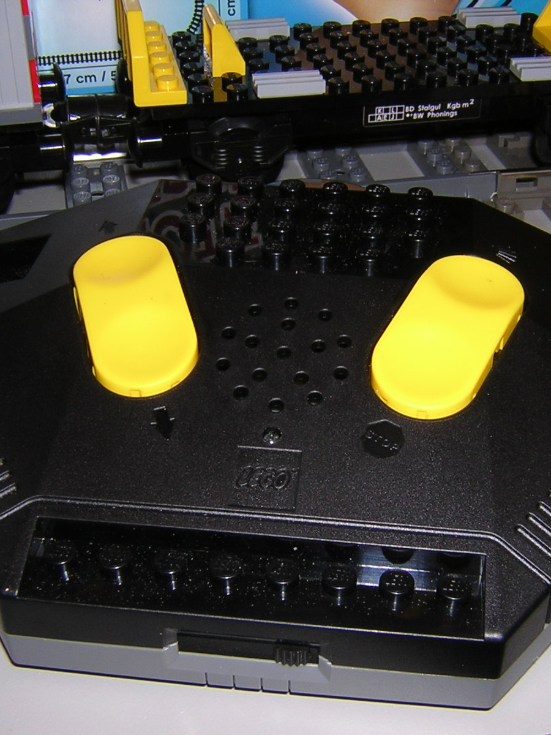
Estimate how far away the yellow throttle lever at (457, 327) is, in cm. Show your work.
Edge pixels: (493, 262), (398, 413)
True size ≈ 2.9 cm
Size in the image = √((493 − 398)² + (413 − 262)²) = 178 px
Focal length ≈ 1020 px
Distance from the camera = focal length × true size / size in the image = 1020 × 2.9 / 178 = 16.6 cm
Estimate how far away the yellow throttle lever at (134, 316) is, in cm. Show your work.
Edge pixels: (117, 238), (155, 396)
True size ≈ 2.7 cm
Size in the image = √((155 − 117)² + (396 − 238)²) = 163 px
Distance from the camera = focal length × true size / size in the image = 1020 × 2.7 / 163 = 16.9 cm
